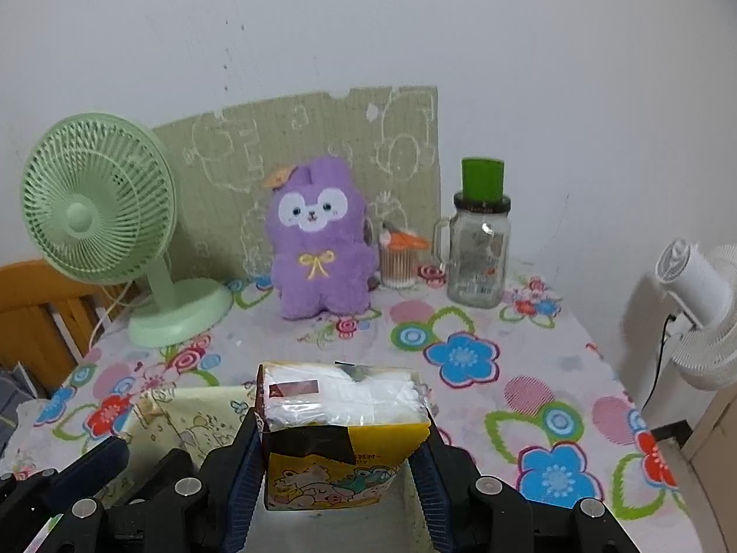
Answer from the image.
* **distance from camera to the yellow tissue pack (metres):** 0.090
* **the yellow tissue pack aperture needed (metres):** 0.045
